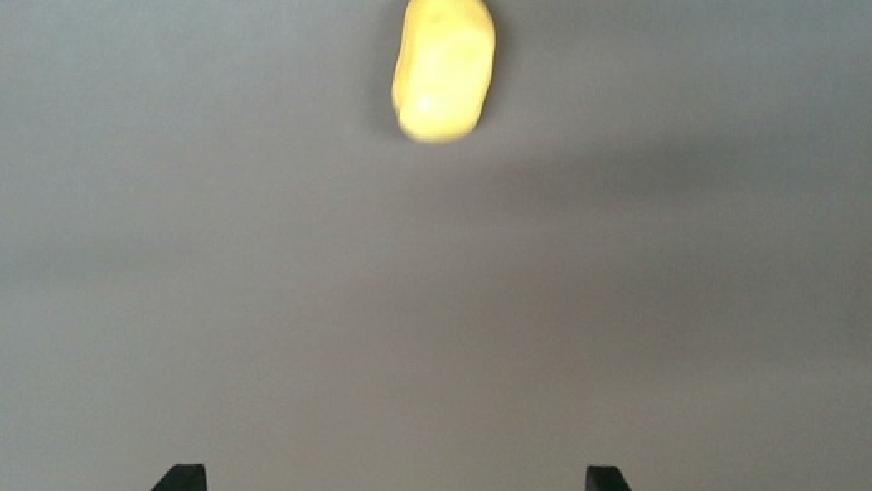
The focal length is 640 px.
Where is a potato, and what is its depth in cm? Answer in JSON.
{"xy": [443, 62], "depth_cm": 36.3}
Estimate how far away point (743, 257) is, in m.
0.468
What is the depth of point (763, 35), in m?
0.412
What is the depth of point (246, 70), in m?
0.421
